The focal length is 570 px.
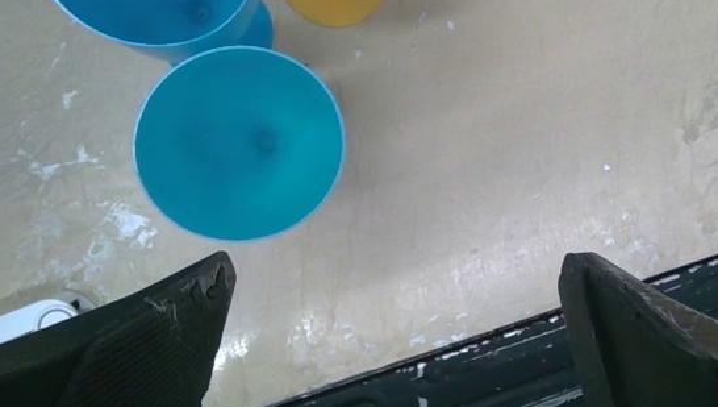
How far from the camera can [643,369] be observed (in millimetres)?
103

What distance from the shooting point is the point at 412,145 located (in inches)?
16.23

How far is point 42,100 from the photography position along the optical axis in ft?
1.29

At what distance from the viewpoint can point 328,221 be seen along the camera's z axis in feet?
1.36

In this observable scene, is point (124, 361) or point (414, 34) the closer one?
point (124, 361)

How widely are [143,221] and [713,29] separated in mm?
459

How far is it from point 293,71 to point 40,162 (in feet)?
0.76

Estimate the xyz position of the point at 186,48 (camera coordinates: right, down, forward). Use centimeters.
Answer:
(-7.1, -6.4, 24.2)

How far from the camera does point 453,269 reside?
1.391 ft

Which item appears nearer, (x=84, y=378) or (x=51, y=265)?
(x=84, y=378)

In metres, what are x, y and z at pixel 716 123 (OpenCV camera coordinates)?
(0.294, -0.065, 0.426)

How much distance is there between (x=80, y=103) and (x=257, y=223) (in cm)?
19.9

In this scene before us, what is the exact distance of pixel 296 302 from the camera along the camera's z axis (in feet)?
1.37

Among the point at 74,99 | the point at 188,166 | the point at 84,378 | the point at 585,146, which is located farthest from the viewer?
the point at 585,146

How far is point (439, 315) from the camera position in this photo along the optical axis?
0.43m

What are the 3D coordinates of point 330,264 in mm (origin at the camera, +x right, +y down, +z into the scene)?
(-19, 43, 417)

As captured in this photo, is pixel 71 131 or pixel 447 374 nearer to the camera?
pixel 71 131

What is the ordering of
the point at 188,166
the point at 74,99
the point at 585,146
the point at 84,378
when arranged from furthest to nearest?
the point at 585,146, the point at 74,99, the point at 188,166, the point at 84,378

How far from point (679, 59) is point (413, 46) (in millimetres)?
218

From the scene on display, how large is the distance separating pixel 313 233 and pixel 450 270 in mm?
105

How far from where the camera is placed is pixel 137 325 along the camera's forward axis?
0.11 meters

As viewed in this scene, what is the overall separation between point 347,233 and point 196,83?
18.6 centimetres

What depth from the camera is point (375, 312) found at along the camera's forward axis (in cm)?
42.4
